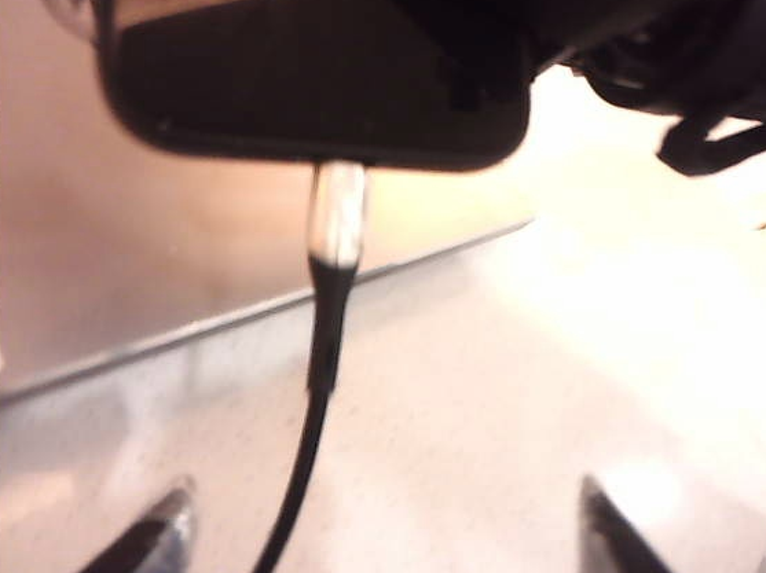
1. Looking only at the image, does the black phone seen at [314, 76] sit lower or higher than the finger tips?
higher
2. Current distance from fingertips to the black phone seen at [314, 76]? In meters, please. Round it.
roughly 0.07 m
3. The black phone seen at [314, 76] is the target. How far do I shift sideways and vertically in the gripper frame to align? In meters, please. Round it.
left by 0.01 m, up by 0.05 m
